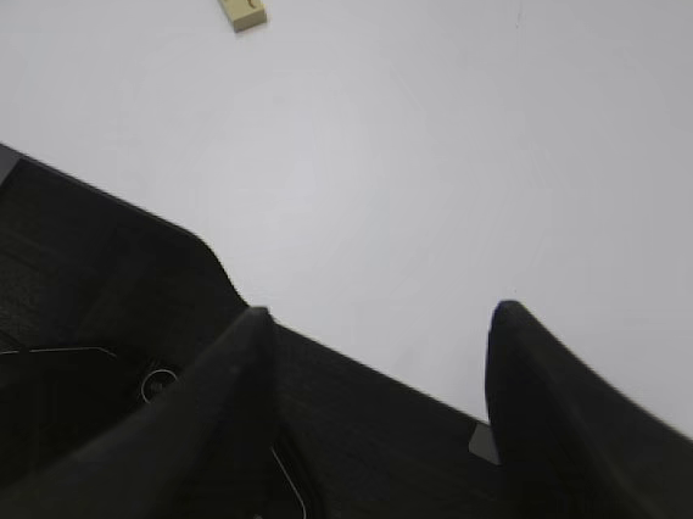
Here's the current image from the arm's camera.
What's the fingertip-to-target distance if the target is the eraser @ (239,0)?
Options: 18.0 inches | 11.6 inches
11.6 inches
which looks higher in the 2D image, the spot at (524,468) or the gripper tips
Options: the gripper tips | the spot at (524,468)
the gripper tips
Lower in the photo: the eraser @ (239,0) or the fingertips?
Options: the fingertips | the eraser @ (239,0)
the fingertips
